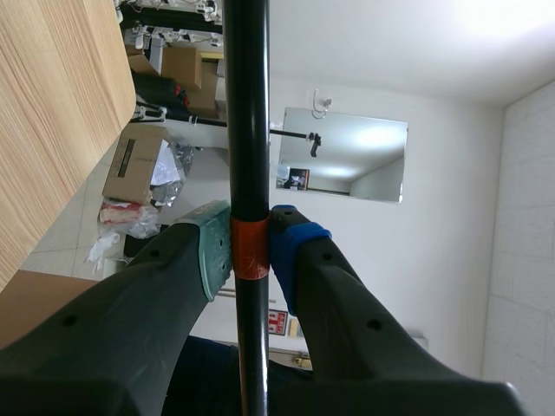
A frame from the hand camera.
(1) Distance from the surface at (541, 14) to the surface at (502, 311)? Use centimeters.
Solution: 173cm
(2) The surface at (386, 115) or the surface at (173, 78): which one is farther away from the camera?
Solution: the surface at (386, 115)
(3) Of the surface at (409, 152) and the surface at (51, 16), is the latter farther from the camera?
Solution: no
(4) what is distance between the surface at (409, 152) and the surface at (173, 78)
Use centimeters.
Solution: 170cm
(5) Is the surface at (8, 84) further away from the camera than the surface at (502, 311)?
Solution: no
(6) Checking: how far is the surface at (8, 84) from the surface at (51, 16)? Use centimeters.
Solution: 10cm
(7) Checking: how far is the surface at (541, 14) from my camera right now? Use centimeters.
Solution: 148cm
